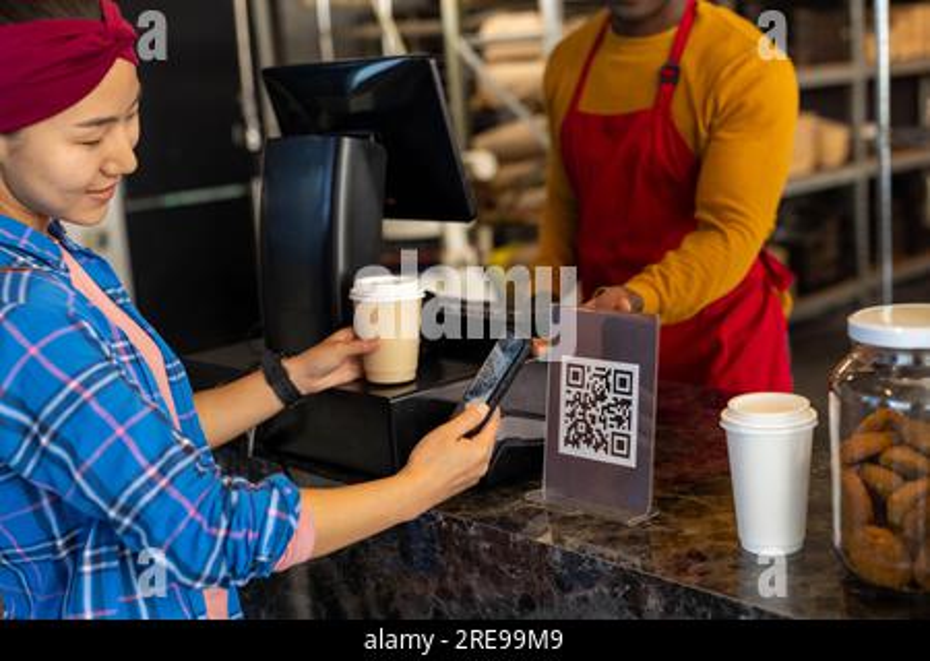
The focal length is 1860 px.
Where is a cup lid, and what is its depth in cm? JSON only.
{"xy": [769, 412], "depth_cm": 182.8}
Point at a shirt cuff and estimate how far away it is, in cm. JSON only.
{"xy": [300, 542], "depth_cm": 170.4}
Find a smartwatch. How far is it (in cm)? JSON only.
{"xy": [280, 379], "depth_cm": 208.7}
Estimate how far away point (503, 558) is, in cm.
196.4
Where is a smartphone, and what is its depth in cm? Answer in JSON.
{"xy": [497, 376], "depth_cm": 196.3}
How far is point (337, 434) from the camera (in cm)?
211.5
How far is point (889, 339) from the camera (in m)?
1.70
